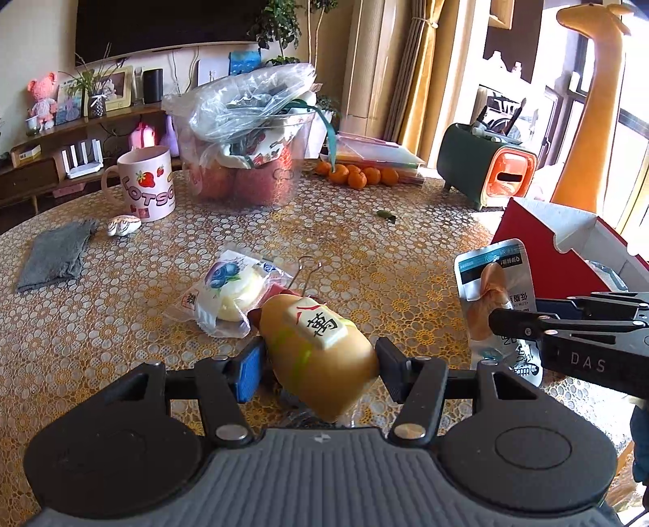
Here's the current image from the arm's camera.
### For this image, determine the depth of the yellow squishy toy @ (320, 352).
Around 0.124 m.

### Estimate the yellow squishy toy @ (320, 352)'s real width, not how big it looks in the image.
Probably around 0.042 m.

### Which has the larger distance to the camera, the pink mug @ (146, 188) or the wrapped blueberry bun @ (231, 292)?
The farther one is the pink mug.

